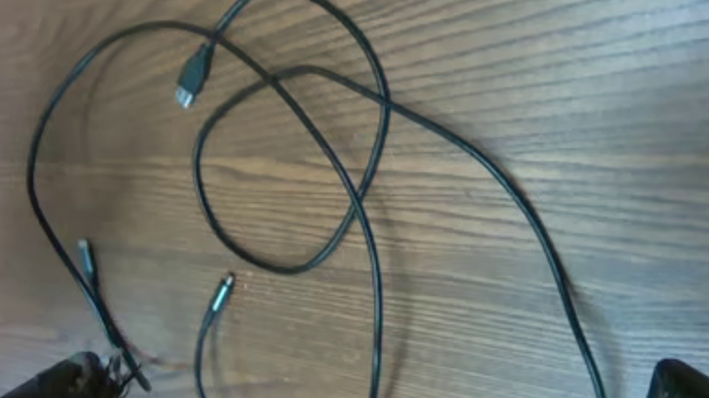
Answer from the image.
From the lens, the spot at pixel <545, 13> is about 11.6 inches away.
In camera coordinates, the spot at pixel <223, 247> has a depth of 17.7 inches.
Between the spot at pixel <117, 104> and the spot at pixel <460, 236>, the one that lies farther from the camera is the spot at pixel <117, 104>.
